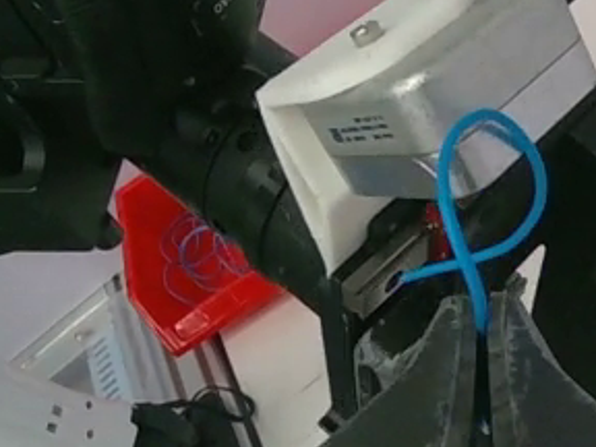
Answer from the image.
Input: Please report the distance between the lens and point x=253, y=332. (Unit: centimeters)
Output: Roughly 82.7 centimeters
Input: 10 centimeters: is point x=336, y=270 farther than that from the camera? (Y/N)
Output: Y
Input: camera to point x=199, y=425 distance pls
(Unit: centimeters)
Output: Roughly 79.1 centimeters
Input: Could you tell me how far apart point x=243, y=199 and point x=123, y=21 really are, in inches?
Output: Roughly 2.1 inches
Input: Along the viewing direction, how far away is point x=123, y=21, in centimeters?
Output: Roughly 21.4 centimeters
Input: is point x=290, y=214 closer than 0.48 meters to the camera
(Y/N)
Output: Y
